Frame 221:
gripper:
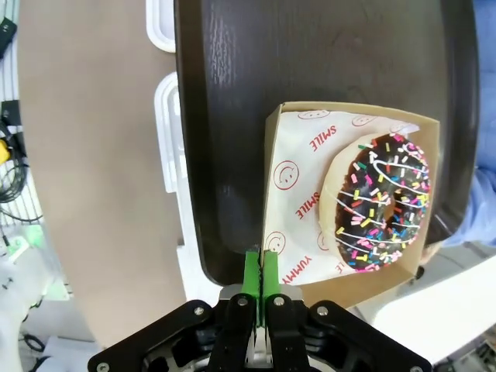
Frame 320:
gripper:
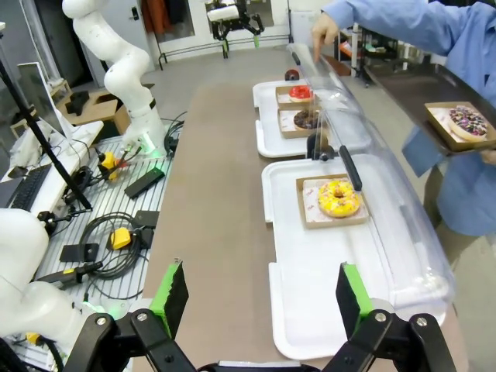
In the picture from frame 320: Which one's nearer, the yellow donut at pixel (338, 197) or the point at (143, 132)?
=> The yellow donut at pixel (338, 197).
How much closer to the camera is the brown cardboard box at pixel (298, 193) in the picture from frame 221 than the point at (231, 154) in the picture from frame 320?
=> 60.6 centimetres.
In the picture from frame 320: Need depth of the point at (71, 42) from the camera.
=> About 372.2 centimetres.
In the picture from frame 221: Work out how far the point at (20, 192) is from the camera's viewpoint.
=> About 53.1 centimetres.
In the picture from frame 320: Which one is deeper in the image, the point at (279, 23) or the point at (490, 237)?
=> The point at (279, 23).
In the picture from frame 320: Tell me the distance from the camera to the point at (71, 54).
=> About 376.4 centimetres.
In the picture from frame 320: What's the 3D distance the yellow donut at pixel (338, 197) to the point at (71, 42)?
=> About 526.0 centimetres.
